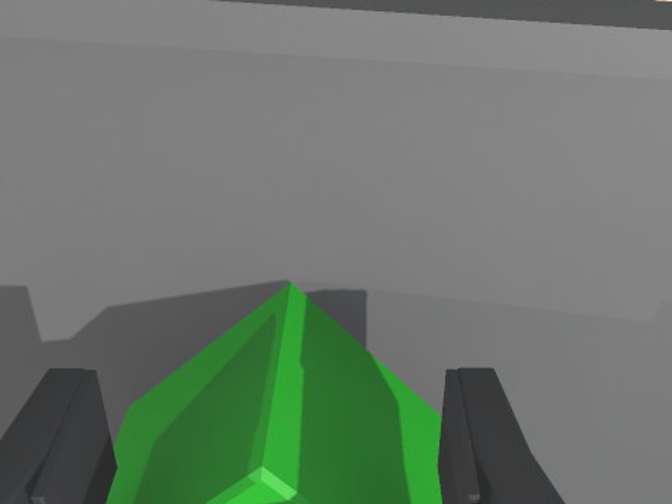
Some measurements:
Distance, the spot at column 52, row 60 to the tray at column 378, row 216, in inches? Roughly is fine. Roughly 2 inches
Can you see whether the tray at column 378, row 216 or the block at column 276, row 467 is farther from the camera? The tray
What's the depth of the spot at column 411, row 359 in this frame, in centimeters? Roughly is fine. Roughly 14 centimeters
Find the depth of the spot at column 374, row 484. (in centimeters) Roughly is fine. Roughly 11 centimeters
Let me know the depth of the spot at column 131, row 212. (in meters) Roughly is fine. Roughly 0.12 meters
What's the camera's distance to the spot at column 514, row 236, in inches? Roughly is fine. Roughly 5 inches
